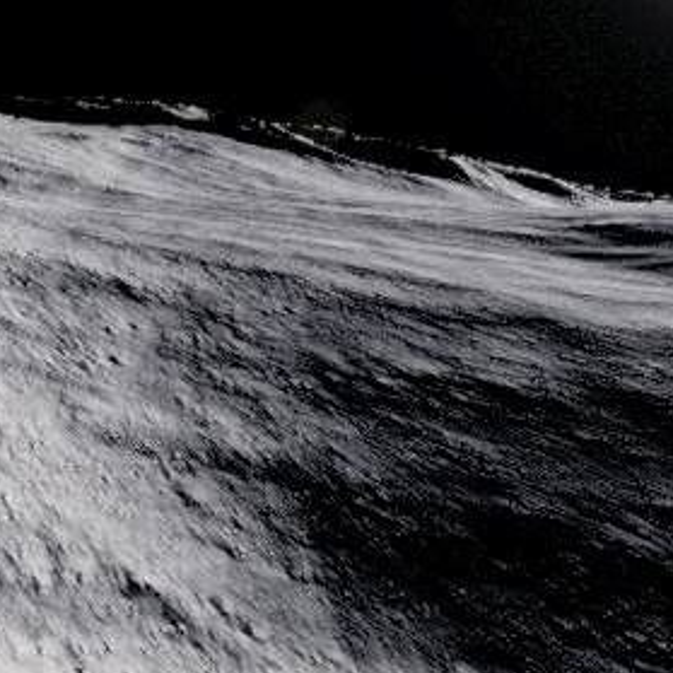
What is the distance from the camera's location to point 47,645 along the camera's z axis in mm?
27098

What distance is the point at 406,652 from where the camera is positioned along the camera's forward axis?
35.5 meters

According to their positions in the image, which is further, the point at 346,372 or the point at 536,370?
the point at 536,370

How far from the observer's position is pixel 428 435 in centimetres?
5435

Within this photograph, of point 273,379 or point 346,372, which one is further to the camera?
point 346,372

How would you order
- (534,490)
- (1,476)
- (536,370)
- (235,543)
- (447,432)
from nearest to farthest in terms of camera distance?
(1,476) < (235,543) < (534,490) < (447,432) < (536,370)

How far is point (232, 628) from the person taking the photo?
109 feet

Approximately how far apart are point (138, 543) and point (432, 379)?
33.3 metres

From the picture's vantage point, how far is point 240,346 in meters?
61.9

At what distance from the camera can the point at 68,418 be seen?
1669 inches

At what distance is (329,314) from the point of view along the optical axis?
75033 millimetres

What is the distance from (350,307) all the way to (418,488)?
33.2 metres

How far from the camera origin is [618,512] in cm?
4877

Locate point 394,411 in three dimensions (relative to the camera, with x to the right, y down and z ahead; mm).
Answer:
(3491, 4926, 56782)

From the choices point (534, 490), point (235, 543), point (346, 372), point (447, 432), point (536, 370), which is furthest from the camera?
point (536, 370)

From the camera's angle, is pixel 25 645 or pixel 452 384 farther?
pixel 452 384

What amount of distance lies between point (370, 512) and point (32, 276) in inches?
1459

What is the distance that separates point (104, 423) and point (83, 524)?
1005 cm

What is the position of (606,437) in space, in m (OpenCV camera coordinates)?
(17.22, 6.29, 57.79)

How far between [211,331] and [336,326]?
43.2 ft

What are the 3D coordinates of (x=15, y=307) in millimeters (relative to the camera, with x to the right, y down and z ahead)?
(-24205, -2003, 55059)

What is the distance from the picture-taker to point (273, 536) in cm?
4007

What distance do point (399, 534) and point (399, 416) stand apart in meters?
13.7
